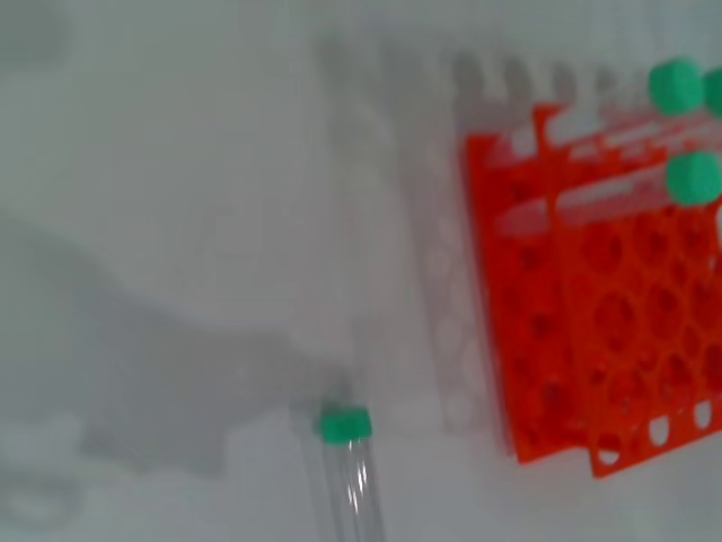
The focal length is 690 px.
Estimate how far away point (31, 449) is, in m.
0.236
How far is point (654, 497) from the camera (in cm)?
40.8
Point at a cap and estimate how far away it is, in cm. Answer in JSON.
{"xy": [342, 425], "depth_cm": 27.7}
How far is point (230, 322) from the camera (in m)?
0.277
